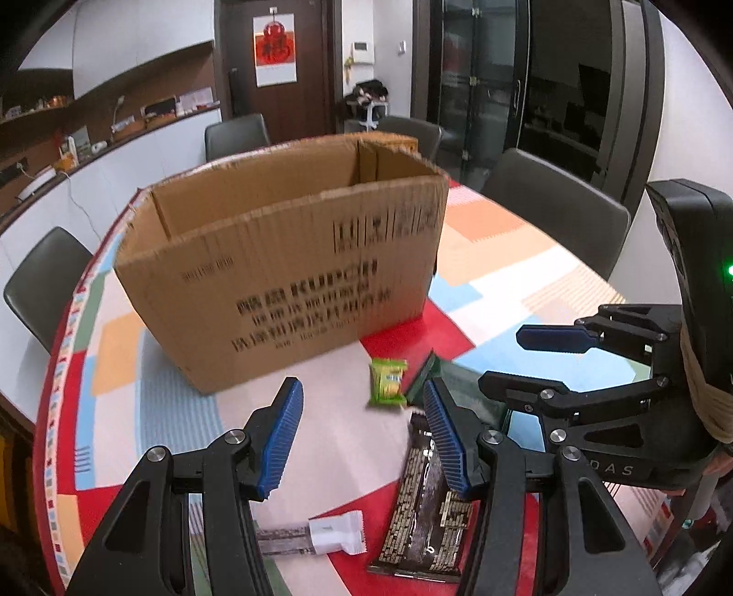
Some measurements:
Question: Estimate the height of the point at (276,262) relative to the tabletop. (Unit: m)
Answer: 0.115

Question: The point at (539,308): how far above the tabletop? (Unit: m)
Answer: 0.000

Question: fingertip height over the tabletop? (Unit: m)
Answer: 0.091

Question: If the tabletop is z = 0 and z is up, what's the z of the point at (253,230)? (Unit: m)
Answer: 0.140

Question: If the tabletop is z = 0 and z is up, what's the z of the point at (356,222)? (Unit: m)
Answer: 0.128

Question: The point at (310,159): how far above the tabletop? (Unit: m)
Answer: 0.138

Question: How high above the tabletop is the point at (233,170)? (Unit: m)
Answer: 0.145

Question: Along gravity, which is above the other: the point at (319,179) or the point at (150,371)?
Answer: point at (319,179)

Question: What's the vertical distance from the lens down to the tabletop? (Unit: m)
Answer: 0.209

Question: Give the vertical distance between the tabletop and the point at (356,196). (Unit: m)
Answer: 0.146

